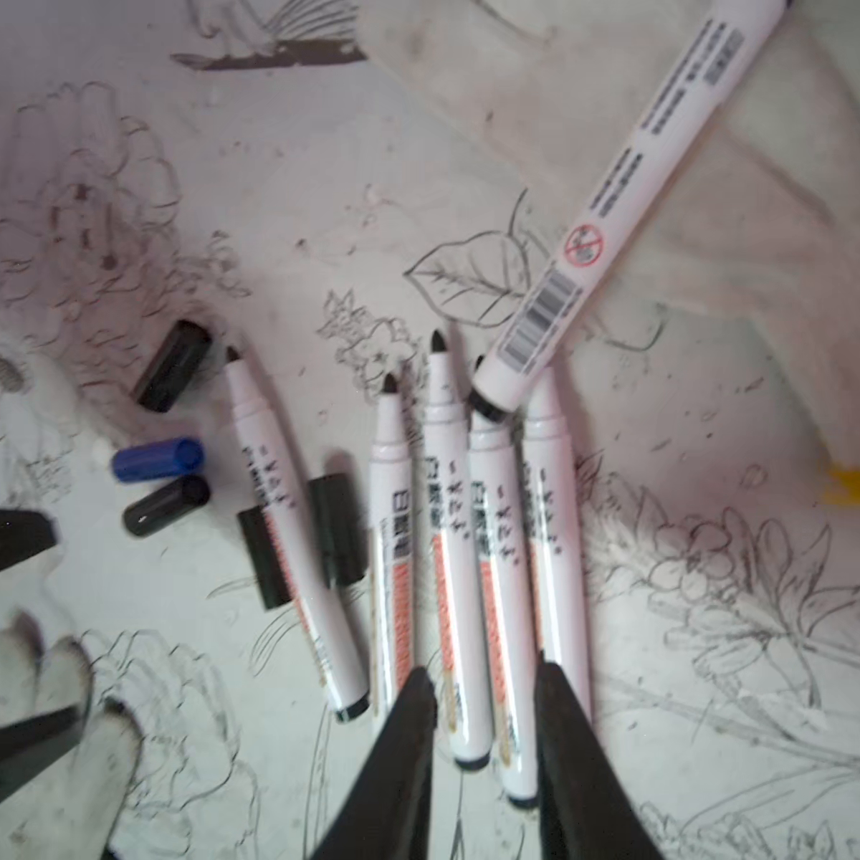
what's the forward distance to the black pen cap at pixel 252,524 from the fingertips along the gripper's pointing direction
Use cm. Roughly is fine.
7cm

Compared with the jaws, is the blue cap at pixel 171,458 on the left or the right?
left

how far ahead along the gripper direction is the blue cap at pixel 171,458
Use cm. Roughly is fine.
9cm

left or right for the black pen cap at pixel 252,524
left

